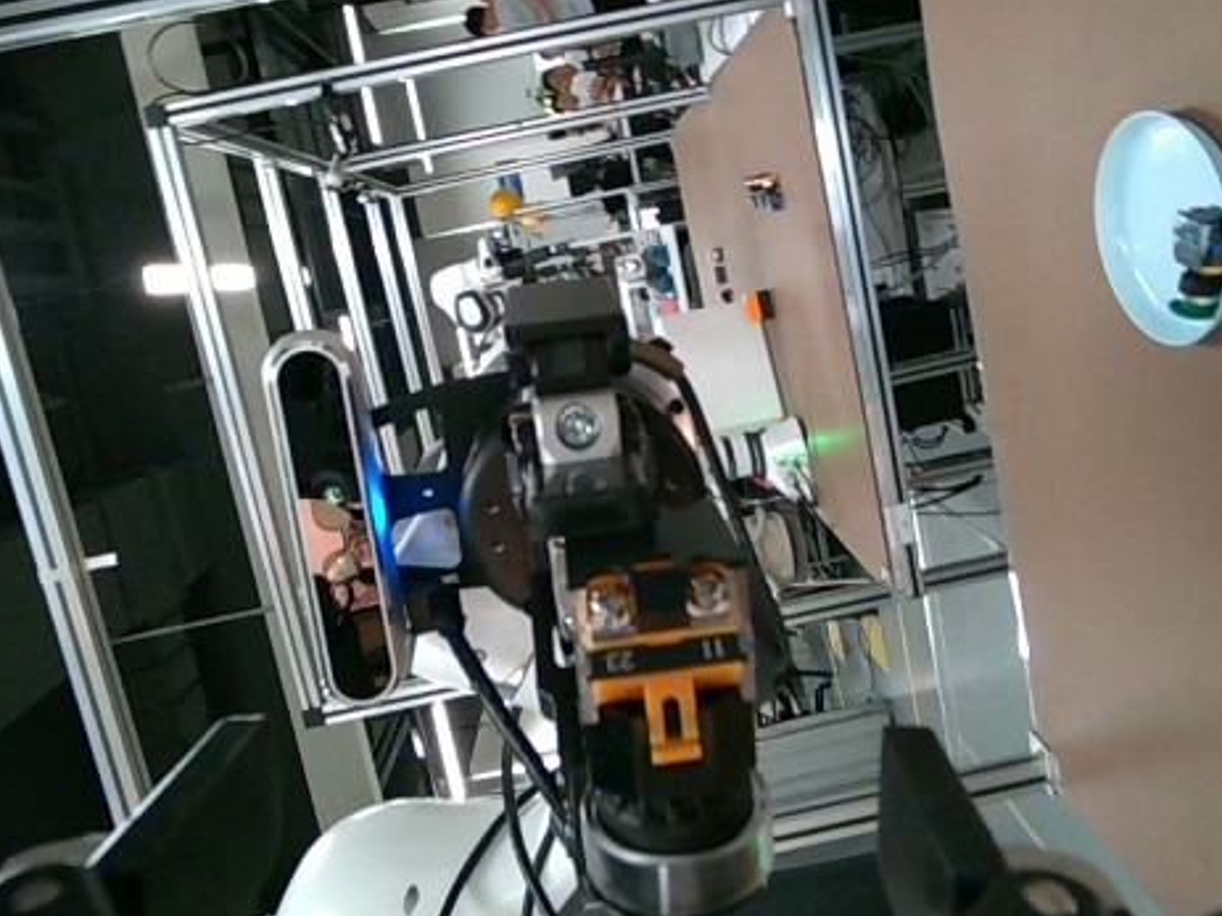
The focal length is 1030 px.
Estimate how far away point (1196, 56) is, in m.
0.740
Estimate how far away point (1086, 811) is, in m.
1.228
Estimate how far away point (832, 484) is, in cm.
239.6
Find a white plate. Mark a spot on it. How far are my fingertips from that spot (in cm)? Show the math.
Where the fingertips would meet: pixel (588, 748), depth ≈ 16.4 cm
White plate: pixel (1162, 162), depth ≈ 78.6 cm
Ahead = object depth − fingertip depth = 78.6 − 16.4 = 62.2 cm
Right of the fingertips ≈ 40.3 cm
Down from the fingertips ≈ -22.6 cm
Straight-line distance = √(ahead² + right² + down²) = √(62.2² + 40.3² + (-22.6)²) = 77.5 cm
